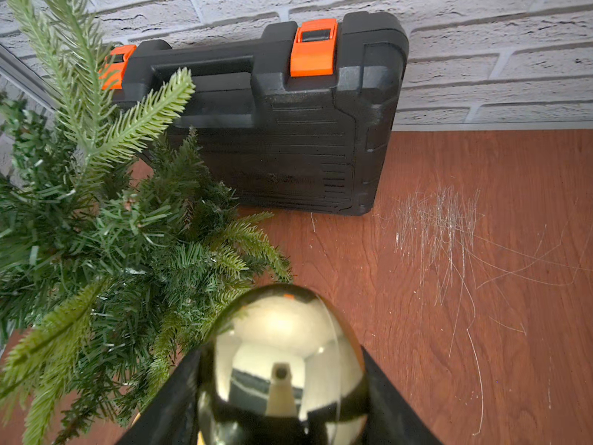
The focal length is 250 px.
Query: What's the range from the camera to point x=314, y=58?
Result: about 20.8cm
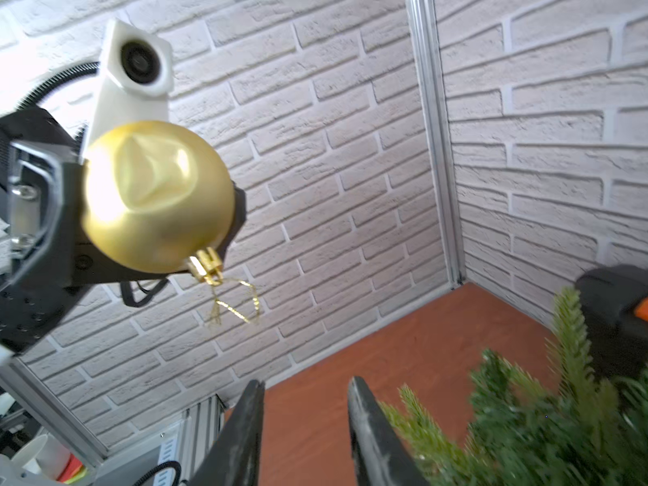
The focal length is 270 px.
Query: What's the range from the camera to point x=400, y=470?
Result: about 6.1cm
